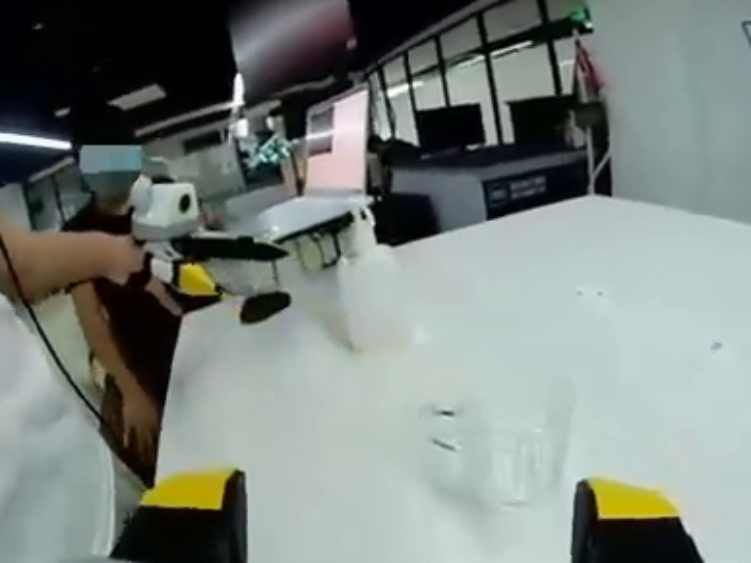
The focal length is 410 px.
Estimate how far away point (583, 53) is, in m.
2.64
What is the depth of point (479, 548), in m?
0.23
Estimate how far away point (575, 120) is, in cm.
291.2
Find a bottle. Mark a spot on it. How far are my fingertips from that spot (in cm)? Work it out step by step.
Where the fingertips would meet: at (431, 458), depth ≈ 12.8 cm
Bottle: at (374, 300), depth ≈ 49.6 cm
Ahead = object depth − fingertip depth = 49.6 − 12.8 = 36.8 cm
Right of the fingertips ≈ -3.8 cm
Down from the fingertips ≈ -4.3 cm
Distance = √(ahead² + right² + down²) = √(36.8² + (-3.8)² + (-4.3)²) = 37.2 cm
